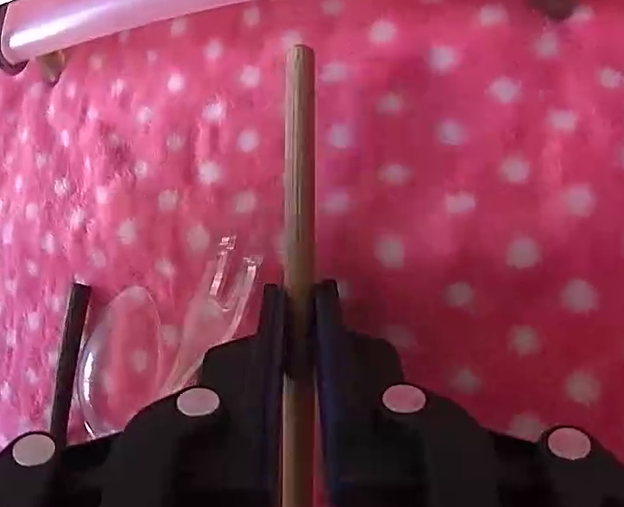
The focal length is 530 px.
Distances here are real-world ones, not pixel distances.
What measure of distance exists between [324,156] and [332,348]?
0.156ft

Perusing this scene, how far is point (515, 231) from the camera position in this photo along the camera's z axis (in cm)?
10.2

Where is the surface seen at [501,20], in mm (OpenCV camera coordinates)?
(44, -52, 107)

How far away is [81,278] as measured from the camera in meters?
0.147

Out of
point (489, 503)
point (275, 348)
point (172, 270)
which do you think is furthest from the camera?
point (172, 270)

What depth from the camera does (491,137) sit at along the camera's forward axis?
4.19 inches

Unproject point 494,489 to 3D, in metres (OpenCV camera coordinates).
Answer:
(0.023, 0.030, 0.060)

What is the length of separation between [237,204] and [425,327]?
54mm

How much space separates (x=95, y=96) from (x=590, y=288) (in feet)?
0.496

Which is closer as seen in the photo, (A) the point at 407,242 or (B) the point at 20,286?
(A) the point at 407,242

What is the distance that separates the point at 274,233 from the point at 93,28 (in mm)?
72

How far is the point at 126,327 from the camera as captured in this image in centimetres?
13.8

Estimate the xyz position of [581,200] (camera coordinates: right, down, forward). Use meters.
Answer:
(0.054, -0.009, 0.097)

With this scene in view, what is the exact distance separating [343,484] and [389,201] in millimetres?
64

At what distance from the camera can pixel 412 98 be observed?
0.114m

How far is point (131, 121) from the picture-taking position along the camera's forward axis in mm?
148

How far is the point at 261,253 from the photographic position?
12.4 centimetres

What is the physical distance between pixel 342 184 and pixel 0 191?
5.25 inches

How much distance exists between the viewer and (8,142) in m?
0.174

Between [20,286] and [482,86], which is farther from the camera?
[20,286]

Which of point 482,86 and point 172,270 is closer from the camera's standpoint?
point 482,86

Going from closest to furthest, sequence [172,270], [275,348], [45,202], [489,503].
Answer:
[489,503], [275,348], [172,270], [45,202]

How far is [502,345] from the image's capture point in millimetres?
101
